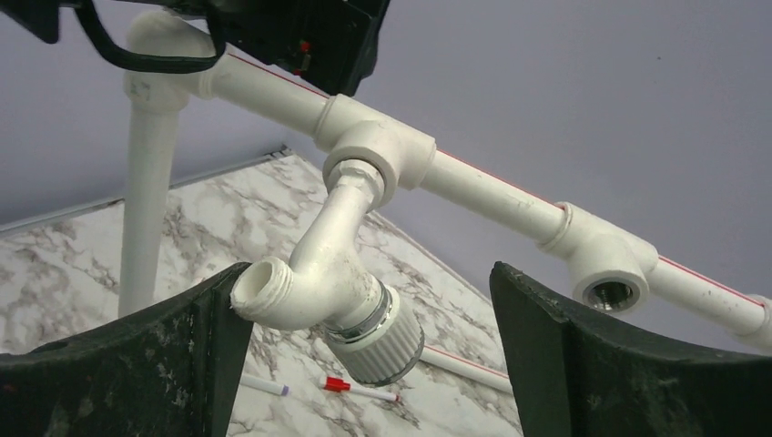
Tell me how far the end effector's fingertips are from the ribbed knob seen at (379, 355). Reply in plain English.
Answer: My estimate: 1.5 in.
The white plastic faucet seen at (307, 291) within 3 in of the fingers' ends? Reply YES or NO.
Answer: YES
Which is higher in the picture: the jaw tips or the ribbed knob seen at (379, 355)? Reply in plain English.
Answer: In the picture, the jaw tips appear higher than the ribbed knob seen at (379, 355).
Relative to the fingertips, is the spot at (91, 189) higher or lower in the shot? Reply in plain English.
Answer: The spot at (91, 189) is higher in the shot.
